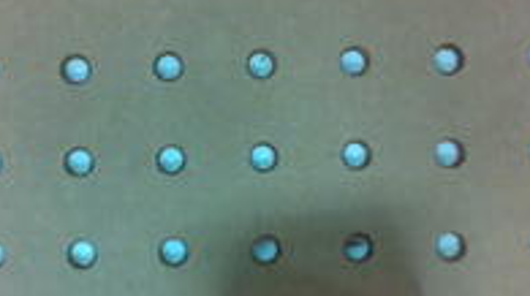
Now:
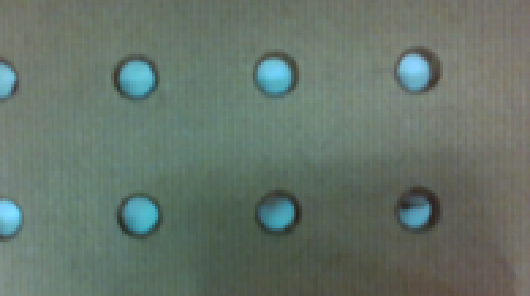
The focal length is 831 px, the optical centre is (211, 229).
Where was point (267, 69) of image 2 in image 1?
[258, 153]
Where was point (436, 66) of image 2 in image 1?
[369, 151]
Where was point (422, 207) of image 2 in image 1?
[362, 245]
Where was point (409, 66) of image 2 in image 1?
[351, 151]
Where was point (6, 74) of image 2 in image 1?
[85, 158]
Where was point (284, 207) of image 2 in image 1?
[269, 246]
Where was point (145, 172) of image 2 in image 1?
[177, 223]
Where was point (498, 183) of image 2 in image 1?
[412, 229]
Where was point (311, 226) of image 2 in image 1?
[288, 259]
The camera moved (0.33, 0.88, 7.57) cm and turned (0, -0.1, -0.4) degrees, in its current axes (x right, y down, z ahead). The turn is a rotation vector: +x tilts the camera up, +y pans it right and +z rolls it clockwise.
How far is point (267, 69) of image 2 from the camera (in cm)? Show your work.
Same point in image 1: (258, 153)
Lens distortion: small
With the camera's turn undone = (258, 153) rotated by (0, 0.1, 0.4) degrees = (260, 153)
Parallax in y = 153 - 69 = 84 px
Pixels from centre = 153 - 229 = -76 px
Depth = (focal length * move down - pixels from centre * move ahead) / parallax = (831 * 0.88 - (-76) * 7.57) / 84 = (731.28 - (-575.32)) / 84 = 1306.6 / 84 = 15.6 cm
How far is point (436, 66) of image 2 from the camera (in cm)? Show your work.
Same point in image 1: (369, 151)
Lens distortion: small
With the camera's turn undone = (369, 151) rotated by (0, 0.1, 0.4) degrees = (371, 152)
Parallax in y = 152 - 66 = 86 px
Pixels from centre = 152 - 229 = -77 px
Depth = (focal length * move down - pixels from centre * move ahead) / parallax = (831 * 0.88 - (-77) * 7.57) / 86 = (731.28 - (-582.89)) / 86 = 1314.17 / 86 = 15.3 cm
